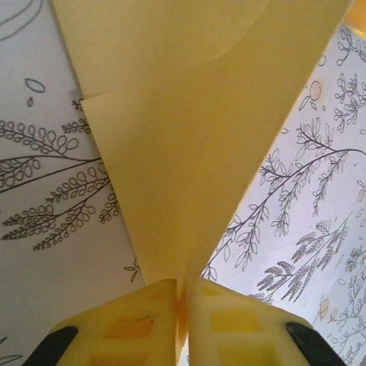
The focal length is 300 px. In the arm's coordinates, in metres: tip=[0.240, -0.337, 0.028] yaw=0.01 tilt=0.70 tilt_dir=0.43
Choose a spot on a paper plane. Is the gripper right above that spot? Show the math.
Paper plane: pixel (189, 144)
Where the gripper would land: (161, 278)
Offset right in the image: about 0.005 m
Offset up in the image: about 0.046 m
Image right, in the arm's axes = (cos(yaw), sin(yaw)) = (cos(0.01), sin(0.01)) = (1.000, 0.010)
Image up, in the arm's axes = (-sin(yaw), cos(yaw)) = (-0.010, 1.000)
Move = offset right * image right + offset up * image up = 0.005 * (1.000, 0.010) + 0.046 * (-0.010, 1.000) = (0.005, 0.046) m
New position = tip + move = (0.240, -0.337) + (0.005, 0.046) = (0.245, -0.291) m
Length of the move = sqrt(0.005^2 + 0.046^2) = 0.046 m
Lined up (within 0.02 m)? 0.046 >= 0.02, so no
